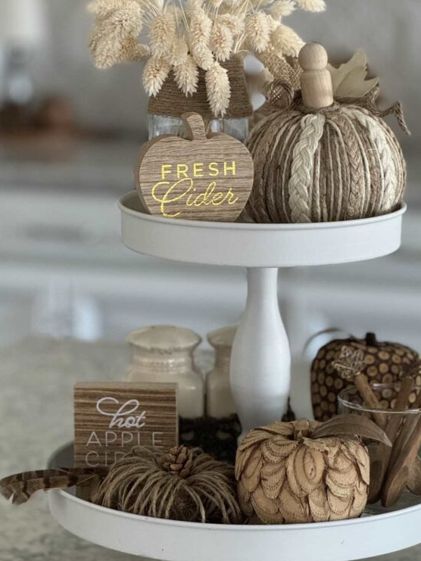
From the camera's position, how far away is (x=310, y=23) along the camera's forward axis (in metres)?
3.28

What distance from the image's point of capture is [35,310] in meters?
2.81

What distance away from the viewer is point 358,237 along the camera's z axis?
86cm

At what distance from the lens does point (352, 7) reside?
10.7 feet

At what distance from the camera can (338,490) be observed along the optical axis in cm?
83

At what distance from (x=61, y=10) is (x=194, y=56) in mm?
2722

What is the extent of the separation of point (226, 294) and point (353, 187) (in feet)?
6.01

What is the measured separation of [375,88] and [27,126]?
260 cm

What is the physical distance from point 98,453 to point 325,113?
0.35 metres

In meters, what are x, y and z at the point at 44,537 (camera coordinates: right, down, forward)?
(-0.16, 0.25, 1.09)

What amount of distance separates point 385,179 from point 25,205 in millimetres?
1973

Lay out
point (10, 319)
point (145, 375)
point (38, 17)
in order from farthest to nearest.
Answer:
point (38, 17) > point (10, 319) > point (145, 375)

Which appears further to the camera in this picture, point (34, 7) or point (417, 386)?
point (34, 7)

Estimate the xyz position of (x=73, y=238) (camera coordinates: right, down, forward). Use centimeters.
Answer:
(-34, -11, 274)

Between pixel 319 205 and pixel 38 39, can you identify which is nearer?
pixel 319 205

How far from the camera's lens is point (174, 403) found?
933 mm

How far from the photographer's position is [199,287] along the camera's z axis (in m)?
2.72

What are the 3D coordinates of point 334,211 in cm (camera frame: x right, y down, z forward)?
(10, -5, 87)

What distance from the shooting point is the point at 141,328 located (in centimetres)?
106

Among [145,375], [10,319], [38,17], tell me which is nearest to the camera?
[145,375]

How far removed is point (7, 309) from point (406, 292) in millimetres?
1017

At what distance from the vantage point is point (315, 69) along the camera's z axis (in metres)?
0.89
